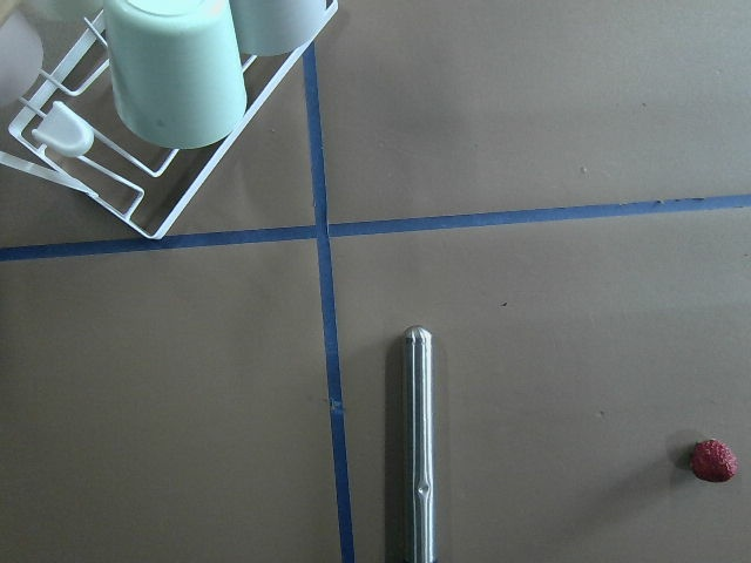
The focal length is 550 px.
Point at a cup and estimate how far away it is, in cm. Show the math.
Location: (178, 87)
Opposite edges: (111, 78), (240, 63)
Apparent span = √((240 - 111)² + (78 - 63)²) = 130 px
True span ≈ 6.8 cm
Distance from the camera = focal length × true span / apparent span = 550 × 6.8 / 130 = 28.8 cm
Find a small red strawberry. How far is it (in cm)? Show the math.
Location: (712, 460)
Opposite edges: (714, 440), (714, 481)
Apparent span = 481 - 440 = 41 px
True span ≈ 3.0 cm
Distance from the camera = focal length × true span / apparent span = 550 × 3.0 / 41 = 40.2 cm
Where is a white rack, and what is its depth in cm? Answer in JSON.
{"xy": [55, 170], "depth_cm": 36.4}
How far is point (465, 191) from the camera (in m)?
0.419
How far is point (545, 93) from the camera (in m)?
0.422
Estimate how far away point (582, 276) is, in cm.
42.4
